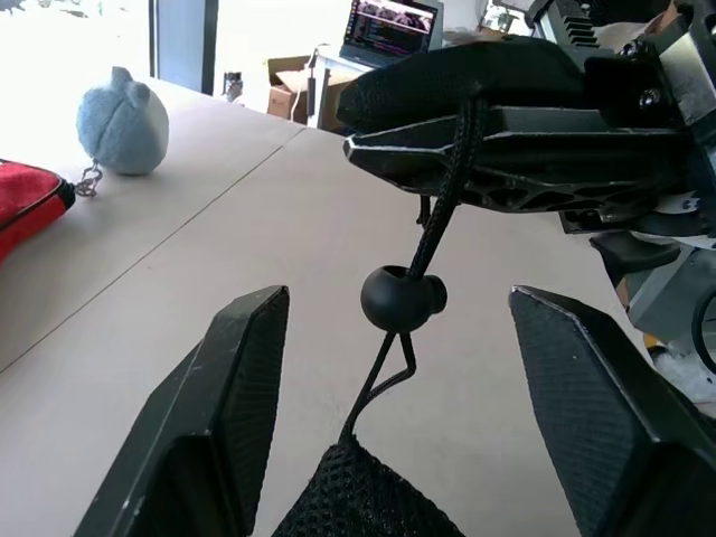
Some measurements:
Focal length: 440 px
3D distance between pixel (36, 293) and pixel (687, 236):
12.8 inches
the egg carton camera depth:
not found
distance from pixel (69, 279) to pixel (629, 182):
12.2 inches
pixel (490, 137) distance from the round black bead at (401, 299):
1.6 inches
